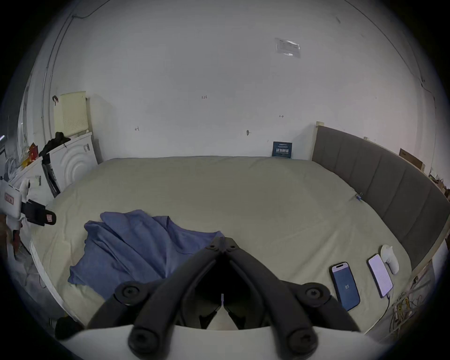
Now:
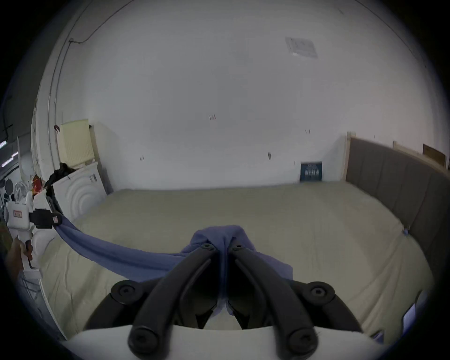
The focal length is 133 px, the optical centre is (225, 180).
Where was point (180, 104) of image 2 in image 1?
[177, 84]
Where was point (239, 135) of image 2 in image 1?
[224, 114]
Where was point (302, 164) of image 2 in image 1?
[275, 142]
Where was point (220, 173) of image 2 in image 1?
[205, 144]
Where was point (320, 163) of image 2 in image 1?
[290, 143]
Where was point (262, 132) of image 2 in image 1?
[243, 113]
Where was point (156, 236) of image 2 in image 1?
[154, 184]
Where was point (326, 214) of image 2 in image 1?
[288, 176]
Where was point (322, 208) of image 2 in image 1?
[285, 172]
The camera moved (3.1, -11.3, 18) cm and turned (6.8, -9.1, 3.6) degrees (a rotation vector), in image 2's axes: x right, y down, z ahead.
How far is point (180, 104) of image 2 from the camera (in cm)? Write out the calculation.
In image 1: (177, 84)
Lens distortion: too large to triangulate
Estimated depth ≈ 75.9 cm
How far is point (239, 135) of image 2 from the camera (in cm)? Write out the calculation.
In image 1: (224, 114)
Lens distortion: too large to triangulate
Estimated depth ≈ 79.0 cm
